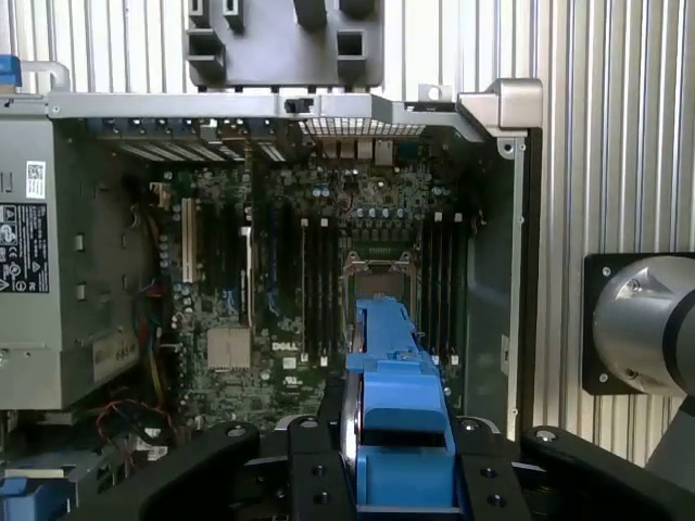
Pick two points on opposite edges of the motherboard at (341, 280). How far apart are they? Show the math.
Physical span ≈ 30.8 cm
Endpoints: (171, 292), (464, 272)
Apparent span = √((464 - 171)² + (292 - 272)²) = 294 px
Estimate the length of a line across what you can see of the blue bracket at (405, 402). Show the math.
Physical span ≈ 1.9 cm
Endpoints: (363, 406), (444, 400)
Apparent span = √((444 - 363)² + (406 - 400)²) = 81 px
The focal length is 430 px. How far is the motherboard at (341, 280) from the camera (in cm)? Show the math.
Distance = focal length × physical span / apparent span = 430 × 30.8 / 294 = 45.0 cm
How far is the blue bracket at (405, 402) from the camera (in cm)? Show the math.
Distance = focal length × physical span / apparent span = 430 × 1.9 / 81 = 10.1 cm
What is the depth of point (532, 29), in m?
0.46
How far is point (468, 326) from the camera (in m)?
0.45
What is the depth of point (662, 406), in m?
0.48
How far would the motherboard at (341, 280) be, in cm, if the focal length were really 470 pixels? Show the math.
Distance = focal length × physical span / apparent span = 470 × 30.8 / 294 = 49.2 cm
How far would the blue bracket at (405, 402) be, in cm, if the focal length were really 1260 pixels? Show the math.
Distance = focal length × physical span / apparent span = 1260 × 1.9 / 81 = 29.6 cm
